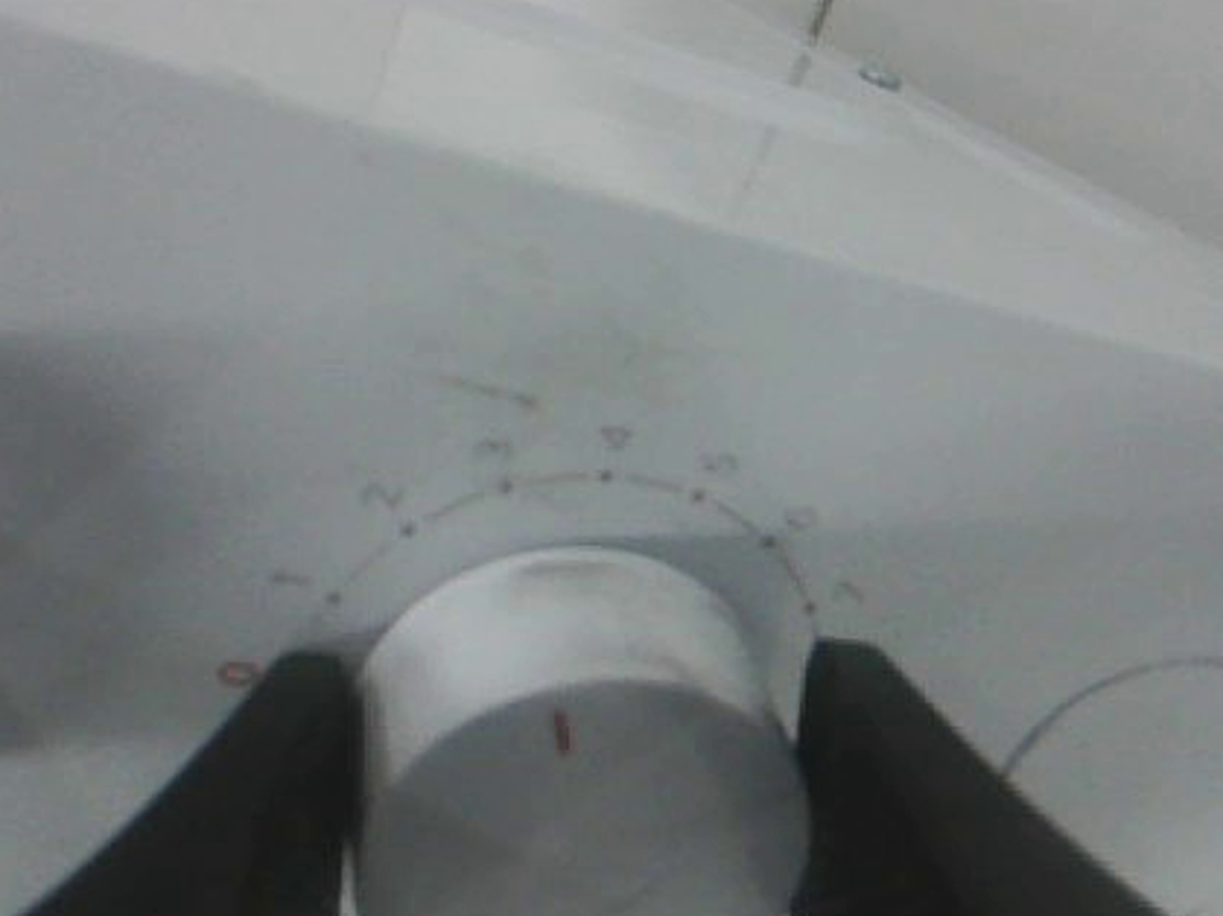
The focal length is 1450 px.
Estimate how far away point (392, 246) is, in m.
0.106
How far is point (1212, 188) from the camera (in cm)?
22.3
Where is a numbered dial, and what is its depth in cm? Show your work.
Pixel: (570, 806)
Edges: (363, 783), (801, 783)
Size in pixels = 801 - 363 = 438 px
True size ≈ 3.2 cm
Depth = focal length × true size / size in pixels = 1450 × 3.2 / 438 = 10.6 cm
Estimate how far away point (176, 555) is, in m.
0.113
